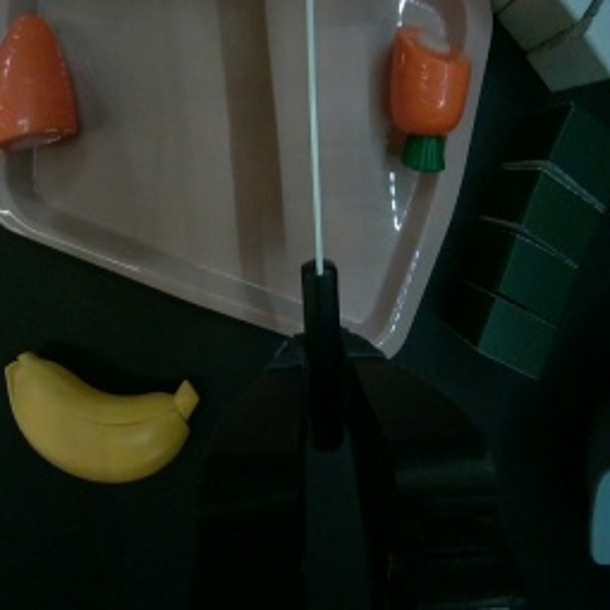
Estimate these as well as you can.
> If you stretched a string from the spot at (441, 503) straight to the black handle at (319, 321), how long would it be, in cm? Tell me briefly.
Roughly 5.4cm.
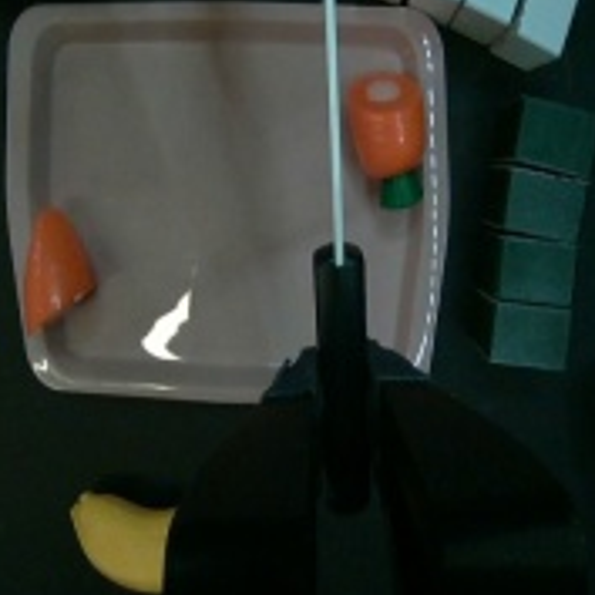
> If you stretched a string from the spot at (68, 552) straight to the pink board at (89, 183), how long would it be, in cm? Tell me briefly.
Roughly 15.7cm.
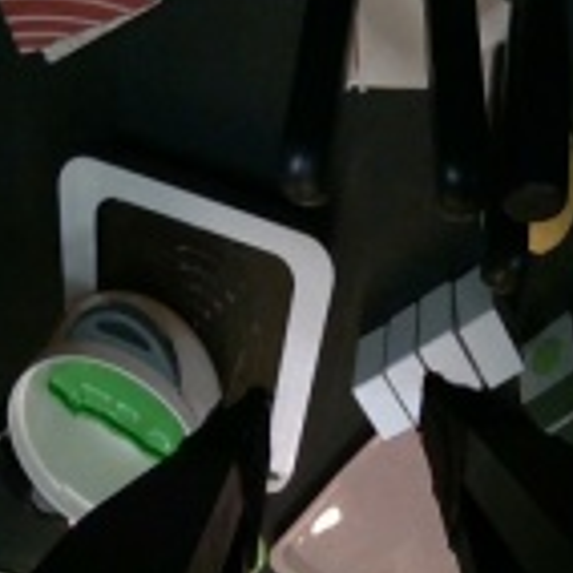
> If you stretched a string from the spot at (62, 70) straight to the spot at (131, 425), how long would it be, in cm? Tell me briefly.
Roughly 15.9cm.
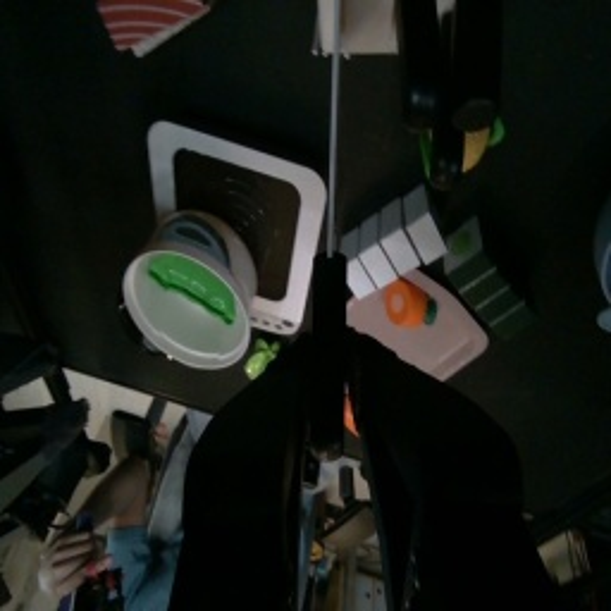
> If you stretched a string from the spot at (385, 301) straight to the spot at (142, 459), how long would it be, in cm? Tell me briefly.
Roughly 76.9cm.
